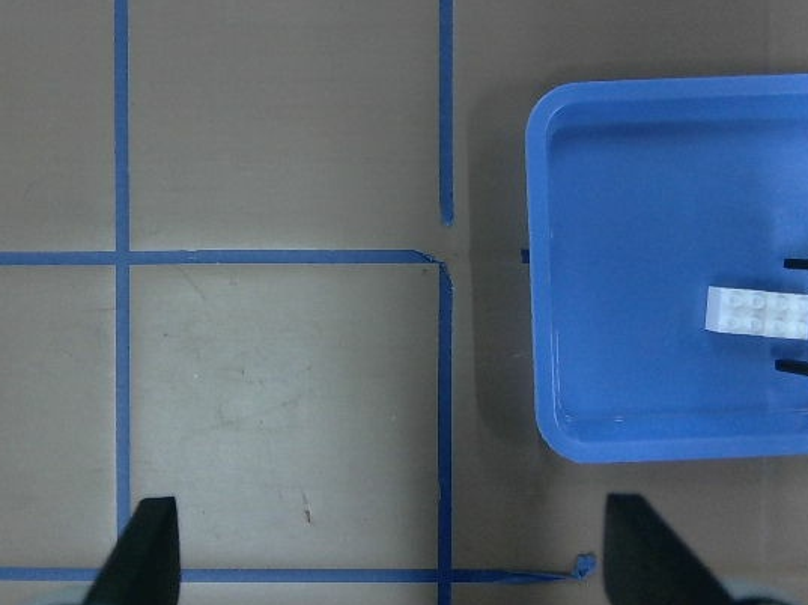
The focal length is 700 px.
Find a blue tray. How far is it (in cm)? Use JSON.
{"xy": [673, 188], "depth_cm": 51.3}
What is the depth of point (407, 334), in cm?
52.1
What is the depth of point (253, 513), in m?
0.52
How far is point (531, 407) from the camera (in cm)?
51.9
